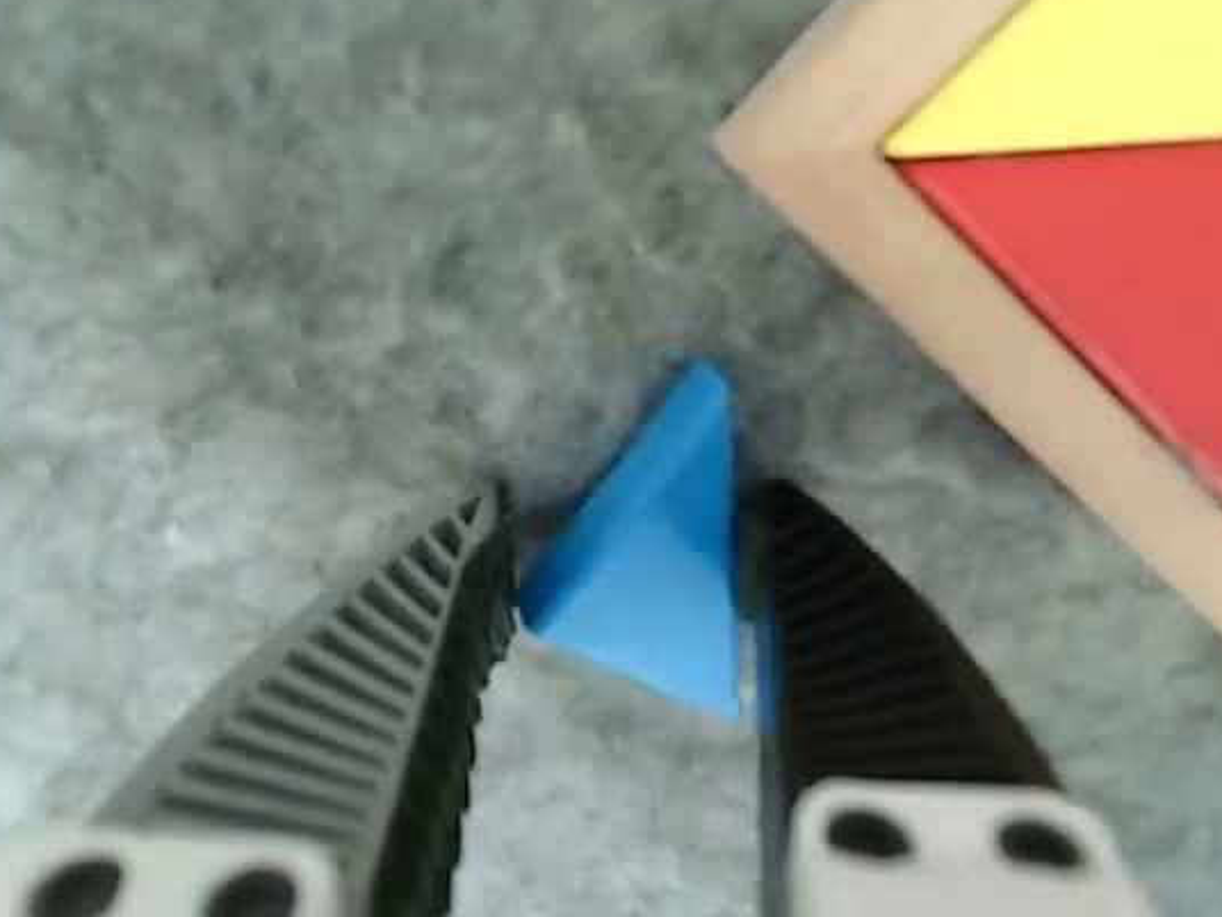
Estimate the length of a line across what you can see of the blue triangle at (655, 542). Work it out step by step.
True span ≈ 2.0 cm
Endpoints: (547, 545), (733, 541)
Span in pixels = √((733 − 547)² + (545 − 541)²) = 186 px
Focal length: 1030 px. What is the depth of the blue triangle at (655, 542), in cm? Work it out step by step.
Depth = focal length × true span / span in pixels = 1030 × 2.0 / 186 = 11.1 cm
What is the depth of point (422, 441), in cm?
11.1
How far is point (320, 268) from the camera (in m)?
0.10
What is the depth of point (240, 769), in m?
0.08
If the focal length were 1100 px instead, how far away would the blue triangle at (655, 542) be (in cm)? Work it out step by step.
Depth = focal length × true span / span in pixels = 1100 × 2.0 / 186 = 11.8 cm
